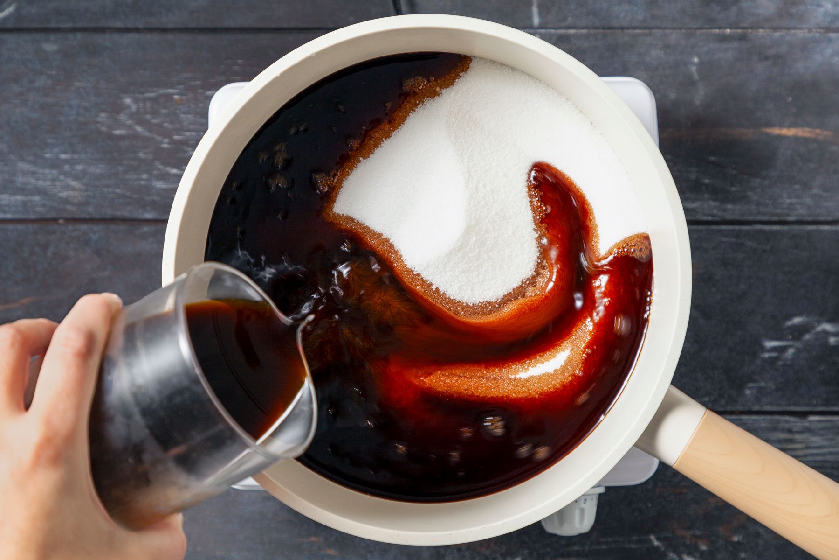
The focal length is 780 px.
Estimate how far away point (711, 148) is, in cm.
45.7
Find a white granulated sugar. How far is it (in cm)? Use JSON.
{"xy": [484, 181], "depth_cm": 36.3}
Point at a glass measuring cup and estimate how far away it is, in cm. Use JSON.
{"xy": [183, 405], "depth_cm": 27.3}
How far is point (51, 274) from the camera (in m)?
0.464
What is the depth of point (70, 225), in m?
0.463
